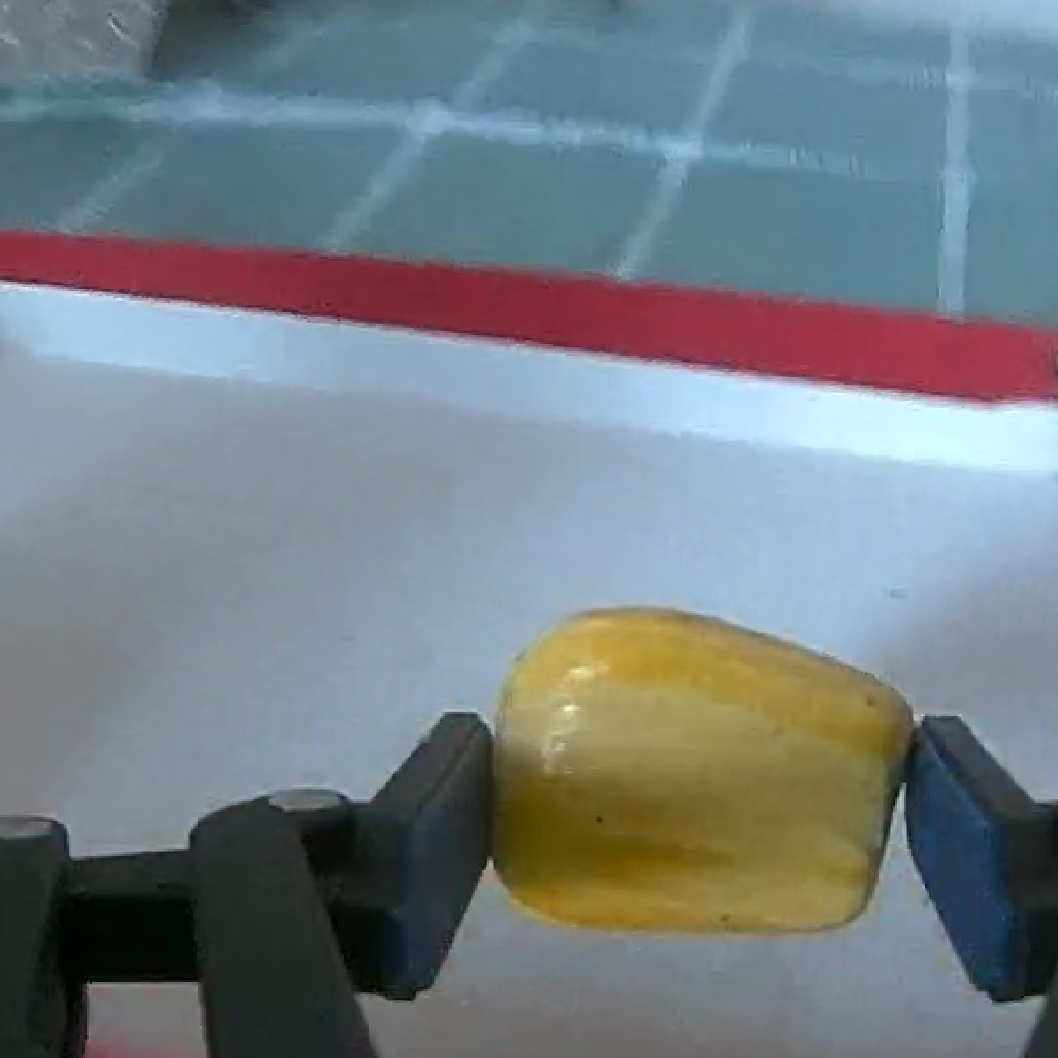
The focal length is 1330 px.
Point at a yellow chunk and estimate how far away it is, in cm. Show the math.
Pixel: (693, 771)
Edge pixels: (499, 765), (899, 777)
Apparent span = √((899 − 499)² + (777 − 765)²) = 400 px
Actual span ≈ 3.9 cm
Distance = focal length × actual span / apparent span = 1330 × 3.9 / 400 = 13.0 cm
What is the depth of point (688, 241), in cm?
38.7
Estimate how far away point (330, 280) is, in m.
0.305
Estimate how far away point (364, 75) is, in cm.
49.5
